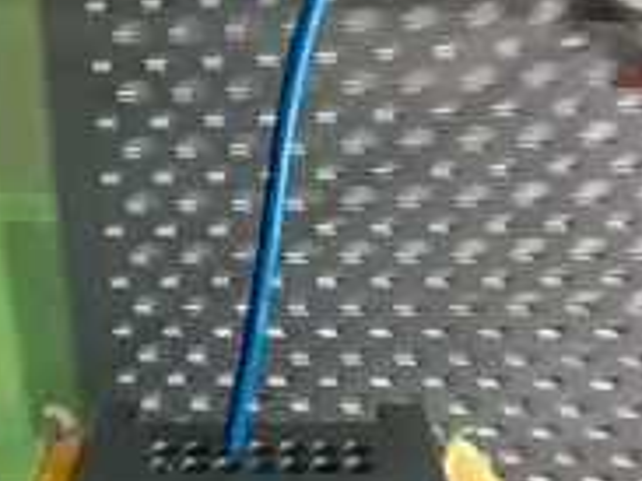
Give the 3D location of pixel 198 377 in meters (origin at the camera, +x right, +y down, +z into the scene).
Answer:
(-0.048, 0.053, 0.407)

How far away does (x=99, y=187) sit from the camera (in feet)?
1.278

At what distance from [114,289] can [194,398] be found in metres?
0.054

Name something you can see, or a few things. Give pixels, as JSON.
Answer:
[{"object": "blue cable", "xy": [278, 184]}]

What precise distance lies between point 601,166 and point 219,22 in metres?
0.139

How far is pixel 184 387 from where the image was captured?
408mm

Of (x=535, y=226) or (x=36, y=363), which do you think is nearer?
(x=535, y=226)

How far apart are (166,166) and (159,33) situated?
47mm

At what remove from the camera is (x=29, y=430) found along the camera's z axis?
0.420 m

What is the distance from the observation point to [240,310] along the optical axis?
398 millimetres

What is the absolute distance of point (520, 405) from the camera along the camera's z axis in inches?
15.83

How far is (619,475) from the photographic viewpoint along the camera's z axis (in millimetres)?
402

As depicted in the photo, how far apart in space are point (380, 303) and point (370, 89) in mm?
77

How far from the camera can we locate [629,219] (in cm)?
37.9

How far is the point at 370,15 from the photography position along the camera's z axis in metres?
0.368

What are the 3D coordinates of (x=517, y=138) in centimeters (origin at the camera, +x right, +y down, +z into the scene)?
(6.7, -3.4, 37.2)

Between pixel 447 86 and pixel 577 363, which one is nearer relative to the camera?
pixel 447 86
